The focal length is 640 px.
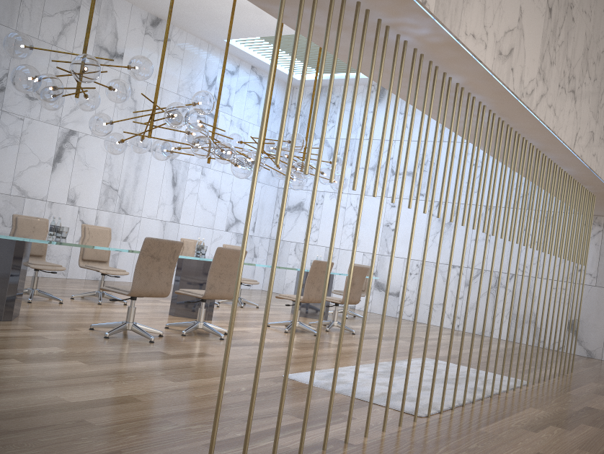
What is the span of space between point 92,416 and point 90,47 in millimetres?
8759

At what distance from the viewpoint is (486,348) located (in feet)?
33.2

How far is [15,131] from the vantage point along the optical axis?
32.9 ft

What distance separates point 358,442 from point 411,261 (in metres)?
9.62

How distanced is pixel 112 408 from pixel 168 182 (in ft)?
30.2

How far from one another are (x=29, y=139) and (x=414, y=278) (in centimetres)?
768

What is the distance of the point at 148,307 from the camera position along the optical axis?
884 centimetres

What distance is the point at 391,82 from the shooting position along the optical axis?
149 inches

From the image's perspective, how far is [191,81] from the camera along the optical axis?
42.3 feet

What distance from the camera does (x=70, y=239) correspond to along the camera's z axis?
6.79 metres

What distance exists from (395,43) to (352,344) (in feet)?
16.7

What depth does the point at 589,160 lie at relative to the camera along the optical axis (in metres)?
7.03

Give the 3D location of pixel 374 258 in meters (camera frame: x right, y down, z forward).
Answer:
(0.44, 0.19, 3.83)

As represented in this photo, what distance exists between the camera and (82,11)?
10752 millimetres

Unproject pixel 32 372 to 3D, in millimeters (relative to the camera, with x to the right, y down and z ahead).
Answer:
(-1819, 981, 4359)

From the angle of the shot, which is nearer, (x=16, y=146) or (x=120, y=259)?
(x=16, y=146)

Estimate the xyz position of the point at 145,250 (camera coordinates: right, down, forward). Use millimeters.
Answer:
(-1479, 217, 6073)

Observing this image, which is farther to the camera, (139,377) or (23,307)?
(23,307)

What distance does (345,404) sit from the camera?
480cm

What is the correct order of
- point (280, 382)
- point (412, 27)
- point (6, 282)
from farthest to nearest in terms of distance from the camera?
point (6, 282) > point (280, 382) > point (412, 27)

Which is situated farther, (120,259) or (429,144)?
(429,144)

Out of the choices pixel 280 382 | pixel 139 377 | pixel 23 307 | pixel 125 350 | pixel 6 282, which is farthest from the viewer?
pixel 23 307

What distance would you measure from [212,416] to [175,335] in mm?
2927
